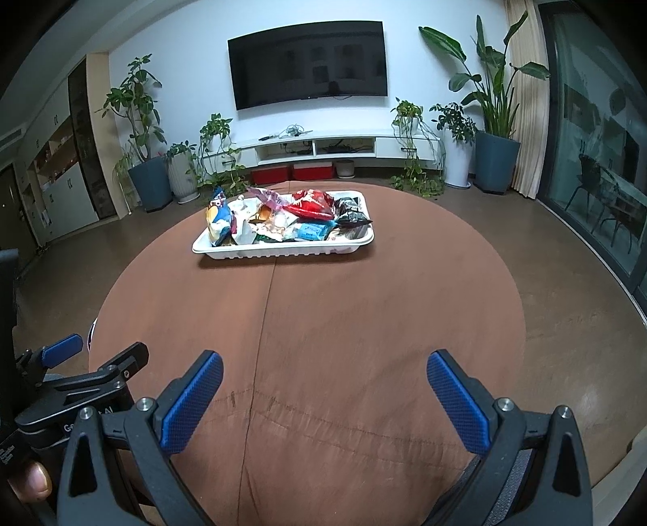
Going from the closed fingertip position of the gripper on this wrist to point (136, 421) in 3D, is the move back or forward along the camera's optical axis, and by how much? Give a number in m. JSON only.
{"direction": "back", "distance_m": 0.077}

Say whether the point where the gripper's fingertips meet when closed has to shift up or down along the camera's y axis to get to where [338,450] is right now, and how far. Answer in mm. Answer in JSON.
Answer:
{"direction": "down", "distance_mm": 101}

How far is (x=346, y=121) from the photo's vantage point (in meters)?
1.935

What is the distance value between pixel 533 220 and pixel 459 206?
0.775 m

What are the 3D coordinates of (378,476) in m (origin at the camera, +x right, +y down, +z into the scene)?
(0.043, 0.154, 0.147)

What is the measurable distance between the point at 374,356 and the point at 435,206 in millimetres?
376

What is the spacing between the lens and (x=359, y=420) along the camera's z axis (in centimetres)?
18.6

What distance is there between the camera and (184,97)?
166.0 centimetres

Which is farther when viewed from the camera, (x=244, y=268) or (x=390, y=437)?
(x=244, y=268)

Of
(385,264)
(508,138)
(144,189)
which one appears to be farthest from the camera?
(144,189)

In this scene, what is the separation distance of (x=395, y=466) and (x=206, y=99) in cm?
272.9

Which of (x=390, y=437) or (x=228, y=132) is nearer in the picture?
(x=390, y=437)

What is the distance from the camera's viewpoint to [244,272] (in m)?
0.339

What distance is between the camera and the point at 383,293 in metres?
0.298

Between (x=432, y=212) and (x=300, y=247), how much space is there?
0.279 m

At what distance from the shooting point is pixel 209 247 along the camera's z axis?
37.5 centimetres

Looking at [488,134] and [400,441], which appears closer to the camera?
[400,441]

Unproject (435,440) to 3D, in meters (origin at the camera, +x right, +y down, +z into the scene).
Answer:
(0.094, 0.135, 0.163)

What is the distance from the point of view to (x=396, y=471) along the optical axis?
5.82 inches

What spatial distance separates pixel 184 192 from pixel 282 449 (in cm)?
254.7

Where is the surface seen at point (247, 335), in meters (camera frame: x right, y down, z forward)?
(-0.085, 0.060, 0.260)

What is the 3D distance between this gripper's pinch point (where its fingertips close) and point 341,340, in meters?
0.127

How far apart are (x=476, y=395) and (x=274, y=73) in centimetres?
247.0

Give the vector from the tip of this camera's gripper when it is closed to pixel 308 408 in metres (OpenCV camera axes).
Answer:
(-0.015, 0.076, 0.069)

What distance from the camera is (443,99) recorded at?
5.425ft

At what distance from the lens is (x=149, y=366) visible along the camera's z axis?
0.229 meters

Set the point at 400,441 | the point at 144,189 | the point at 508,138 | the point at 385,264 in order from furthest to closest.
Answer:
the point at 144,189, the point at 508,138, the point at 385,264, the point at 400,441
